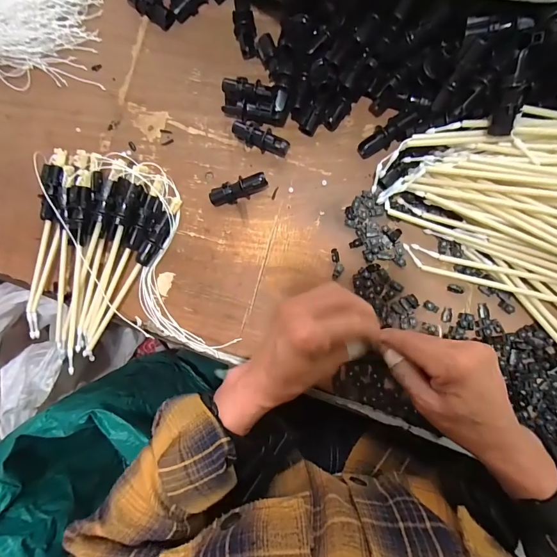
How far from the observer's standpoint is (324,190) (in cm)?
40.3

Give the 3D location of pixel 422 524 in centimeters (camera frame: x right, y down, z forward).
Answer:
(9.9, 16.8, 24.5)

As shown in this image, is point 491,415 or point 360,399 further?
point 360,399

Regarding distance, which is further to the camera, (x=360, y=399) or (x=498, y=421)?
(x=360, y=399)

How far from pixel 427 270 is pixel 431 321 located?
0.05 metres

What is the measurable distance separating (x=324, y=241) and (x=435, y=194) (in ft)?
0.40

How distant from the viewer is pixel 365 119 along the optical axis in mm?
405

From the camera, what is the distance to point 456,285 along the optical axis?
1.221ft

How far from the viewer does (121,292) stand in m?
0.42

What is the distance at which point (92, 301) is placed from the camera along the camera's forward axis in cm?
41.2

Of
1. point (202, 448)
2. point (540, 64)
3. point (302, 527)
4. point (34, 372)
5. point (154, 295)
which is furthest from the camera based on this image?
point (34, 372)

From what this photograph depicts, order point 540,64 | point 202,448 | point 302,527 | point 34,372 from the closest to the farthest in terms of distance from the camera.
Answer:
point 302,527 < point 202,448 < point 540,64 < point 34,372

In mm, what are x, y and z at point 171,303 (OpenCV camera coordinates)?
(-126, 29, 421)

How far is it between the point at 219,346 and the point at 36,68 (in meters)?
0.43

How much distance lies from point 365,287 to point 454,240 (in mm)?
102

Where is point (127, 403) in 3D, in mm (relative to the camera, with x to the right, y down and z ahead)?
(-252, 209, 598)

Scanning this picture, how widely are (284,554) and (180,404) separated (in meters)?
0.14

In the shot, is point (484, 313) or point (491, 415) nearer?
point (491, 415)

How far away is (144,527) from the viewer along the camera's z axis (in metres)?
0.27

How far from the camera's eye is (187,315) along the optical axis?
0.42 metres

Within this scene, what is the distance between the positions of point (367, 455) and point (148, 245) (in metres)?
0.33

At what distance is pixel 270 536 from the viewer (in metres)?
0.23

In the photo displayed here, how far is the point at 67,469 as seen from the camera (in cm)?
76.9
